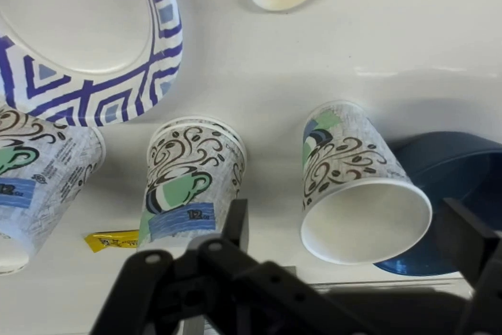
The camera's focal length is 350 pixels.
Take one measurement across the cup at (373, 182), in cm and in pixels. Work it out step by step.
True size ≈ 7.4 cm
Endpoints: (303, 181), (413, 184)
Size in pixels = √((413 - 303)² + (184 - 181)²) = 110 px
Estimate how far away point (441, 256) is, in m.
0.396
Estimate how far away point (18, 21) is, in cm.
24.1
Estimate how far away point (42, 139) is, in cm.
26.2
